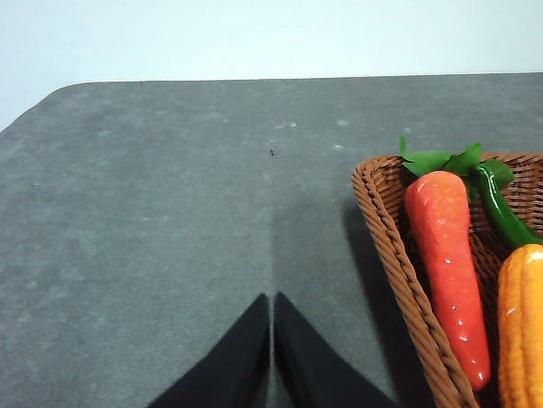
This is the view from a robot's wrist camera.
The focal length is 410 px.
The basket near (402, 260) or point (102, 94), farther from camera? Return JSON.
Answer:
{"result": "point (102, 94)"}
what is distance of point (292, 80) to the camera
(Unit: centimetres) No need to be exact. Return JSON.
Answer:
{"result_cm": 72}
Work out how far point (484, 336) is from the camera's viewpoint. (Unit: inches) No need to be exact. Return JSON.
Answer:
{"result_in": 9}
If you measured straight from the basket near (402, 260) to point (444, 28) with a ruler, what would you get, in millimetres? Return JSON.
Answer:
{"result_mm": 606}
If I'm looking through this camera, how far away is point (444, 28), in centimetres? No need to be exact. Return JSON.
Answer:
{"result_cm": 69}
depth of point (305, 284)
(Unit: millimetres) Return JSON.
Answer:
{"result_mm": 300}
